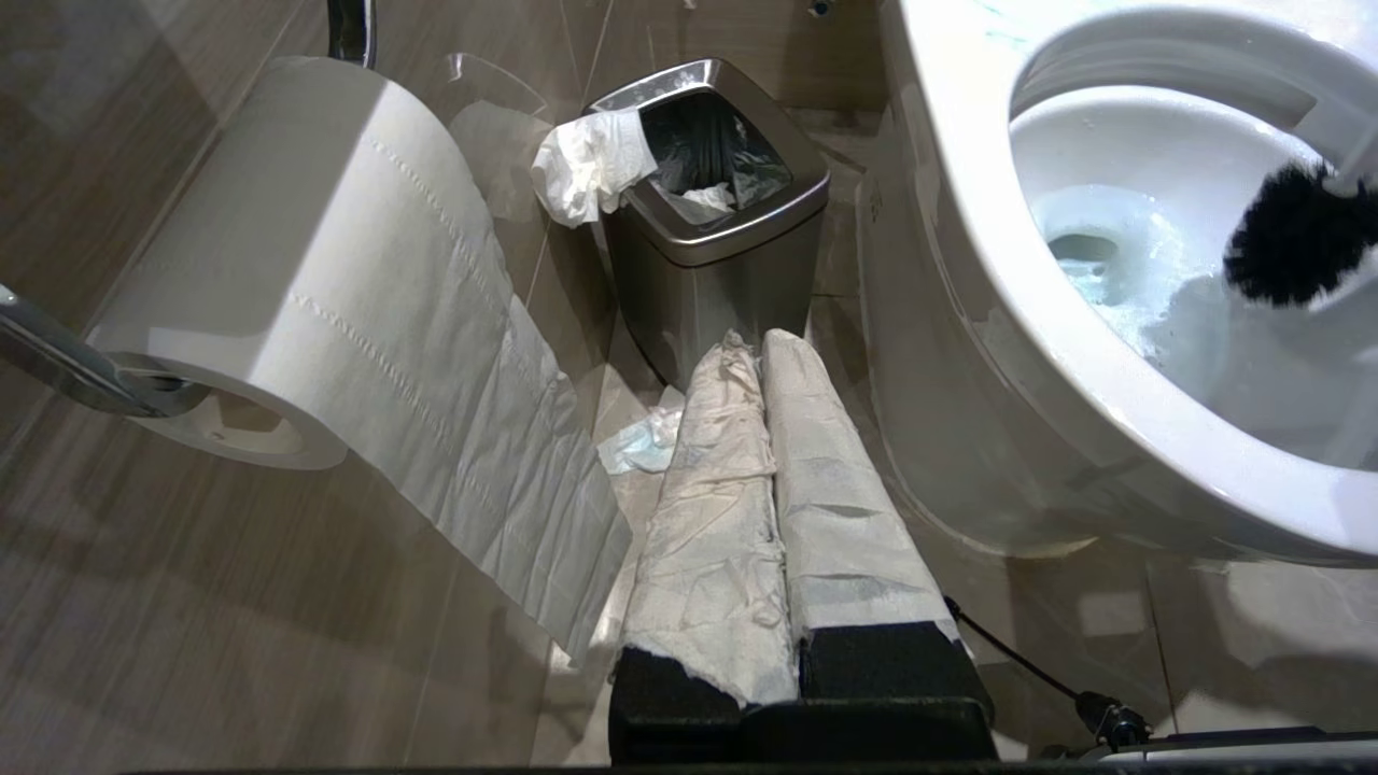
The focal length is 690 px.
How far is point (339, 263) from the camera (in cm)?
17.6
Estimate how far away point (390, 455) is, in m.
0.197
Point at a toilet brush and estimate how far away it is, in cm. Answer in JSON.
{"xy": [1304, 238], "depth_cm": 48.6}
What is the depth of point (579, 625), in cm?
43.6
